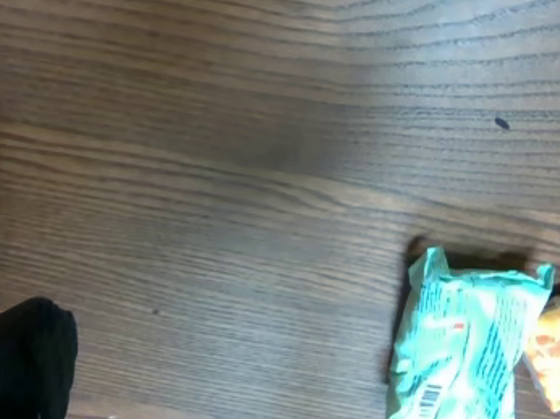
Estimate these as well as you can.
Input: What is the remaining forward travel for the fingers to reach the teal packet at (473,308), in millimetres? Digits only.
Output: 134
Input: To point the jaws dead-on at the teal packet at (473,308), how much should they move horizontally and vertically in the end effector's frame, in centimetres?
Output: right 7.9, down 12.1
